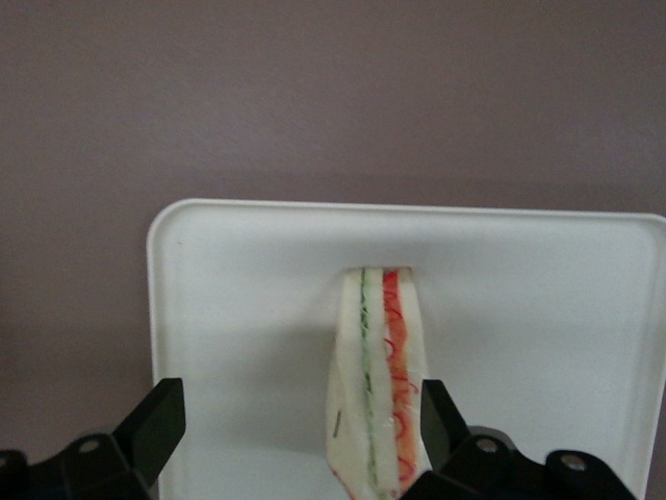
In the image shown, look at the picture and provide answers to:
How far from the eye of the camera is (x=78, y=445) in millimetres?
103

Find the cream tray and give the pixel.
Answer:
(238, 313)

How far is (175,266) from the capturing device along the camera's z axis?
283 mm

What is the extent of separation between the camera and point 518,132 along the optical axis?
279 mm

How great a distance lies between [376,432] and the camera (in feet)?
0.728

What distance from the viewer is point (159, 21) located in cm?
26.0

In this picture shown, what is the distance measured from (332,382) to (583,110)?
0.255 m

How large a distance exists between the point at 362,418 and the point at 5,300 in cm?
26.3

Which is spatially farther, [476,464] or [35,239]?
[35,239]

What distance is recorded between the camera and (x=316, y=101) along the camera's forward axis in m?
0.271

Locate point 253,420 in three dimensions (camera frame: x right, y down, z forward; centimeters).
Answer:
(-6.3, 12.5, 30.5)

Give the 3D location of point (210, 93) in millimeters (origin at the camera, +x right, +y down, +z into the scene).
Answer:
(-83, -108, 268)

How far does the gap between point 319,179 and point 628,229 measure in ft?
0.745

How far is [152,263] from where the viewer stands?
275 millimetres

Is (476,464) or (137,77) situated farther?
(137,77)

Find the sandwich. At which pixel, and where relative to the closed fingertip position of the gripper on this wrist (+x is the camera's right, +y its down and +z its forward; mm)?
(378, 385), offset (37, 23, 71)

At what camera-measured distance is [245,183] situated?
278 mm

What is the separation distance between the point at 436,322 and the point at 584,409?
5.58 inches

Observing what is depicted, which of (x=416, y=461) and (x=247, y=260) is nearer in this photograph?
(x=416, y=461)
